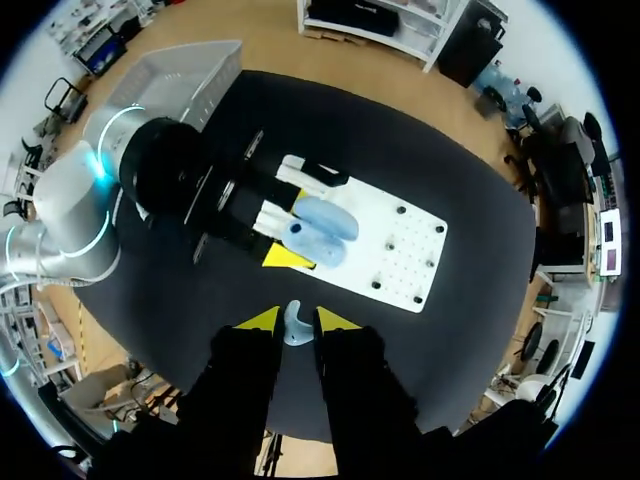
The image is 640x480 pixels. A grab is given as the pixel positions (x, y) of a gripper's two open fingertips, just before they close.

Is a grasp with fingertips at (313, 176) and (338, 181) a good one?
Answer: No

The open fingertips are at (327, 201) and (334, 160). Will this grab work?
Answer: Yes

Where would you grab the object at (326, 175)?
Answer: [[318, 189], [328, 165]]

